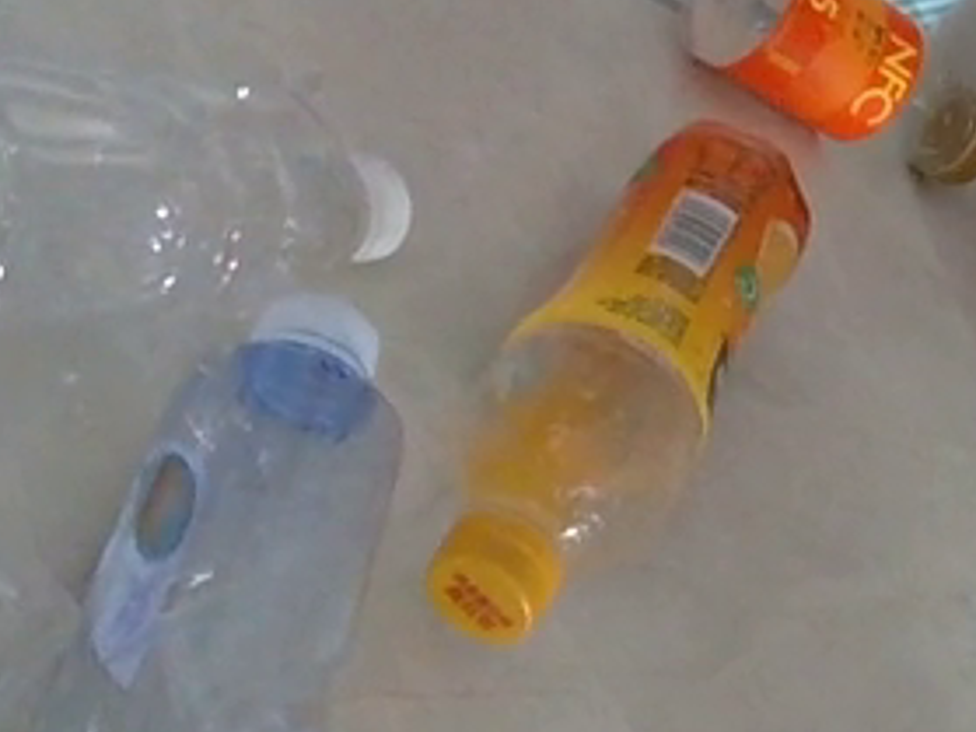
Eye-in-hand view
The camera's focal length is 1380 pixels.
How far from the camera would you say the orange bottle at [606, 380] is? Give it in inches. Approx. 14.7 inches.
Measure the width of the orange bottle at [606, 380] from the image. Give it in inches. Approx. 2.5 inches.
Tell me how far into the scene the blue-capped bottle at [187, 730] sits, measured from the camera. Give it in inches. Approx. 10.2 inches.
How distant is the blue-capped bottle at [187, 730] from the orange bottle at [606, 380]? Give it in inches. Approx. 6.2 inches.
